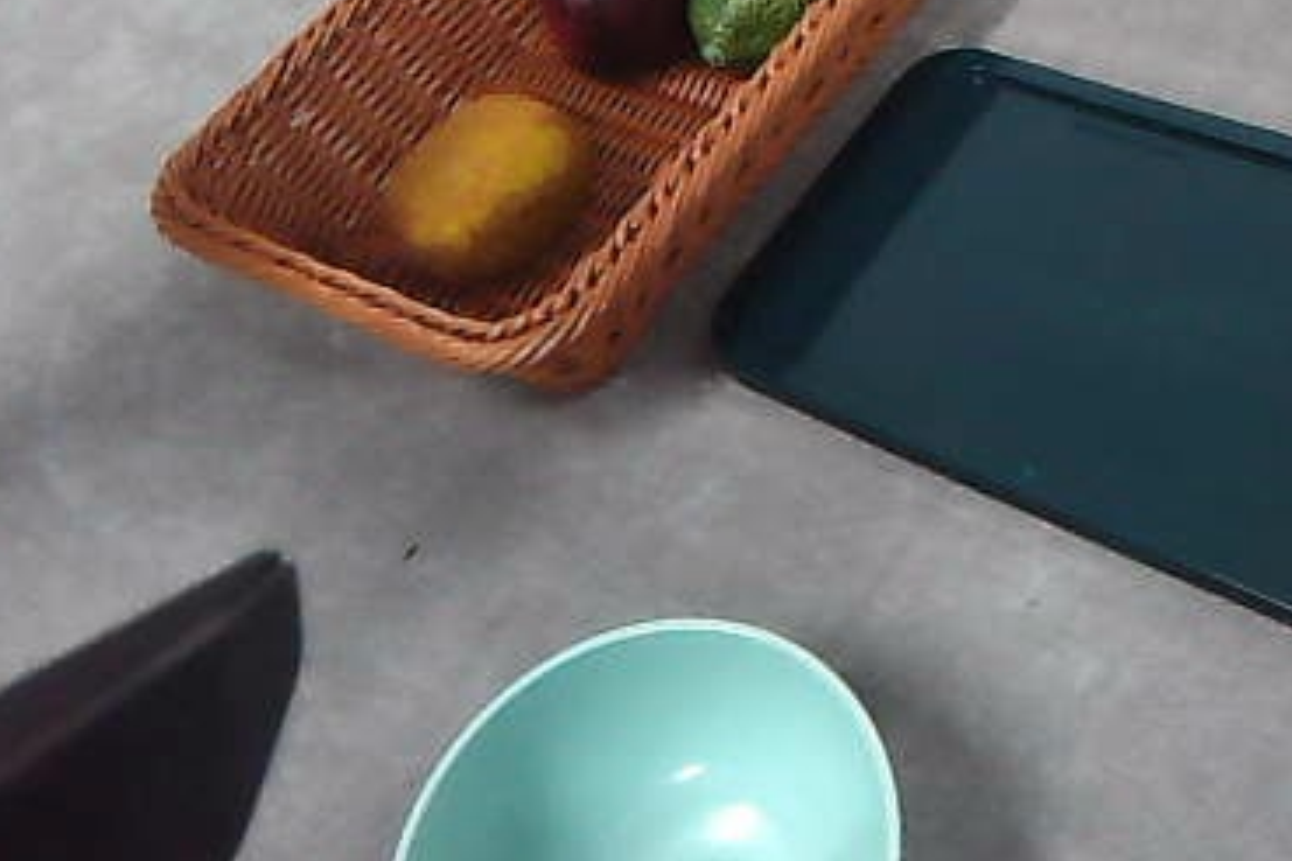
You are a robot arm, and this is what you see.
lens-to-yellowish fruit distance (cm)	52.5
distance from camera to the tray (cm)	48.2
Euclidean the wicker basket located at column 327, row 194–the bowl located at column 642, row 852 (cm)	29.1
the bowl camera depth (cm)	40.7
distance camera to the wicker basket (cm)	59.0
